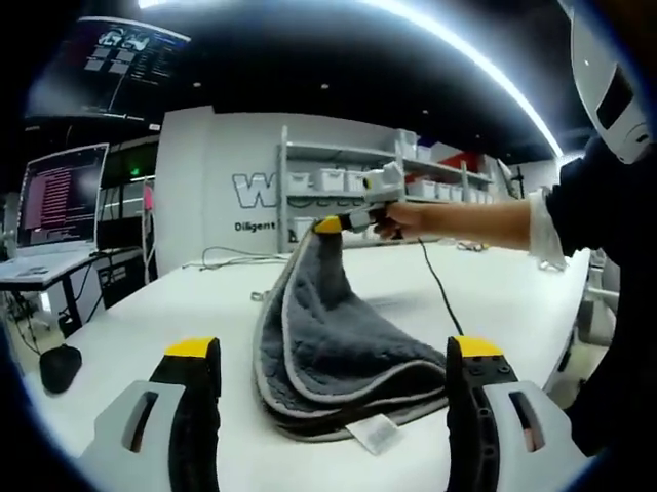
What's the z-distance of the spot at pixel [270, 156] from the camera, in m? Maybe 2.78 meters.
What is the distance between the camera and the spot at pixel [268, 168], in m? 2.78 meters from the camera.
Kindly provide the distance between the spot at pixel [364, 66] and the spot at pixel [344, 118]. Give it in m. Just about 1.16 meters.
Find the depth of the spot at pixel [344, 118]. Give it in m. Roughly 3.17 meters from the viewpoint.
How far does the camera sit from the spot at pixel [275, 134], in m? Depth: 2.80 meters.
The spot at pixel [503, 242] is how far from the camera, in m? About 0.30 meters from the camera.
